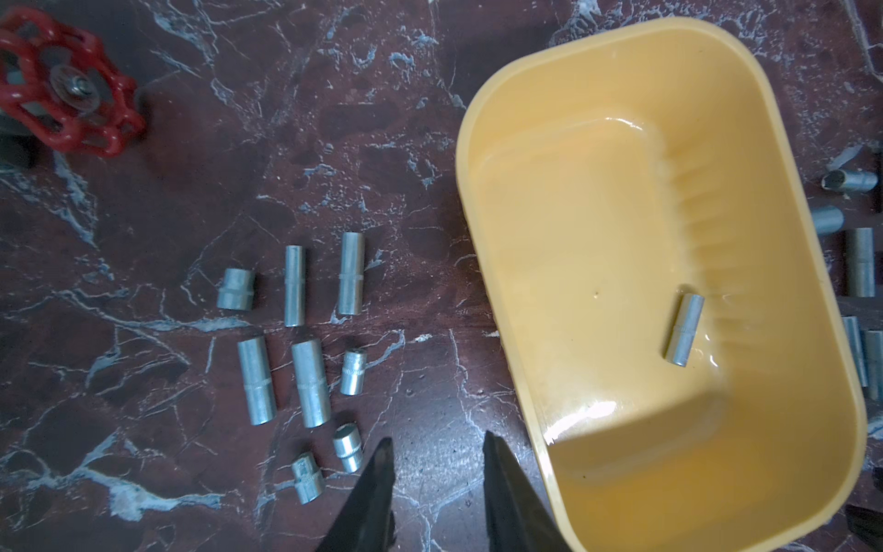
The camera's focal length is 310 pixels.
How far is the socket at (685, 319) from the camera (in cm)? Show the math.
Physical size ≈ 4.5 cm
Endpoints: (674, 364), (693, 293)
Size in pixels = √((693 − 674)² + (364 − 293)²) = 73 px
Distance = focal length × physical size / size in pixels = 310 × 4.5 / 73 = 19.1 cm
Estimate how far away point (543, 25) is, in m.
0.217
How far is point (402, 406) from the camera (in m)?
0.203
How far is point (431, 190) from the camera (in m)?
0.208
